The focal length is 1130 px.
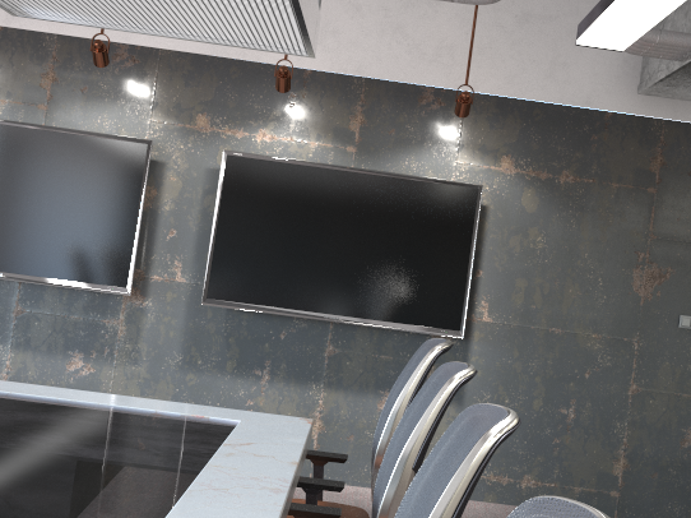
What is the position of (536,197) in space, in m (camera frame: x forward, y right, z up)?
(7.08, 1.21, 0.39)

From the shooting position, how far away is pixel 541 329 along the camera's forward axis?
7.08 metres

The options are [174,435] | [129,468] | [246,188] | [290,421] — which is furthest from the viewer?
[246,188]

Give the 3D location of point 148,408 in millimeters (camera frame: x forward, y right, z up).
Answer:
(4406, -744, -567)

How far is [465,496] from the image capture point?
2.13 meters

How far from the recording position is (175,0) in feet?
14.4

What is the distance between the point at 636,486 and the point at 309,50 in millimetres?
3737

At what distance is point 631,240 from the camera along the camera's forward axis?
7.06 meters

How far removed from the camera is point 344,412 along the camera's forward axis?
7.11 meters

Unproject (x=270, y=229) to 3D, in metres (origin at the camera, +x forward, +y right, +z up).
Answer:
(6.99, -0.45, 0.19)

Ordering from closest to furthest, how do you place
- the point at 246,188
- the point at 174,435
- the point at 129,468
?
the point at 129,468, the point at 174,435, the point at 246,188

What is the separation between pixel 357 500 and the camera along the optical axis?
672 centimetres

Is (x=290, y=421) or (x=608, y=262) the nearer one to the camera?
(x=290, y=421)

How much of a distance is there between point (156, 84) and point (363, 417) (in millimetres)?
2447

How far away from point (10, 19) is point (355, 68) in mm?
2152

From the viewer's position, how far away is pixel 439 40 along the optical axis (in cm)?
708

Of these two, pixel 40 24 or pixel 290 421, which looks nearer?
pixel 290 421

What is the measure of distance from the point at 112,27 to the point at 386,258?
248cm

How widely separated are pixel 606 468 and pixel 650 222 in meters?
1.58

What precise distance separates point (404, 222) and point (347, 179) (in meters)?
0.44

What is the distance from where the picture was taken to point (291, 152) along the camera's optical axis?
7109 millimetres

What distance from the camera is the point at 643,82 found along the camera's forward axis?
6.92 meters

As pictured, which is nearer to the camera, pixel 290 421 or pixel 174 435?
pixel 174 435
